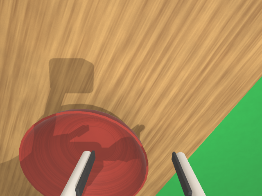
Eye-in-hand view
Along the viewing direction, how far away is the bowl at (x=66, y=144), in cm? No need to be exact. ~21 cm
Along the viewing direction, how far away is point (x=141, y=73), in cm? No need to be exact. ~18 cm
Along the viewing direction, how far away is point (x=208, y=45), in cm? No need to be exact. ~17 cm
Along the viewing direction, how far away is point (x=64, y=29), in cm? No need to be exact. ~16 cm
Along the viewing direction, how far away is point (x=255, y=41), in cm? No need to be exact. ~17 cm
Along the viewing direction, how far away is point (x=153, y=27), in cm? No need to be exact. ~16 cm
